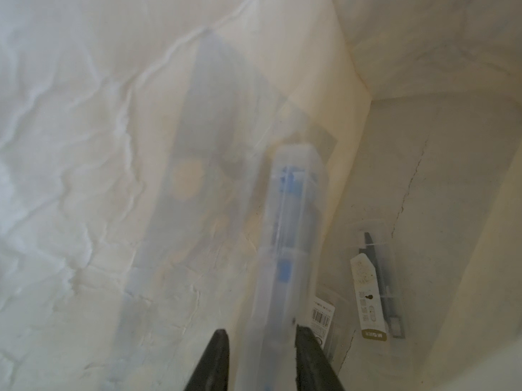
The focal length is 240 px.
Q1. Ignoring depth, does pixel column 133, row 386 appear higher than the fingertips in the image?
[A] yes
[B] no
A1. B

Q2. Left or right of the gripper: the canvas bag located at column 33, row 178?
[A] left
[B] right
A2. A

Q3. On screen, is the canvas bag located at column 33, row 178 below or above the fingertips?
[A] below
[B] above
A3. B

